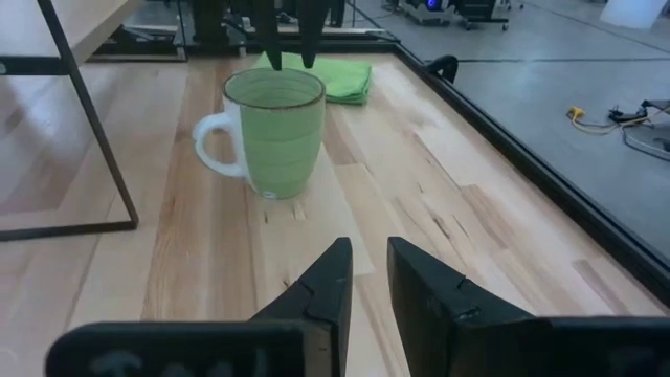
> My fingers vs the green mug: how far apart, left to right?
left: 6.2 centimeters
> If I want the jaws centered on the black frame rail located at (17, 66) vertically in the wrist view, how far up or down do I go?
up: 5.4 centimeters
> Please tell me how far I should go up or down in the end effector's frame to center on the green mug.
up: 1.4 centimeters
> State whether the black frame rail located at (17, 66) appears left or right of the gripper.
left
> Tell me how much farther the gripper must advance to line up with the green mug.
about 17.4 centimeters
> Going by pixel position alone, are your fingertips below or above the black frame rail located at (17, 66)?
below
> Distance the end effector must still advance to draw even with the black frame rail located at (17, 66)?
about 11.4 centimeters
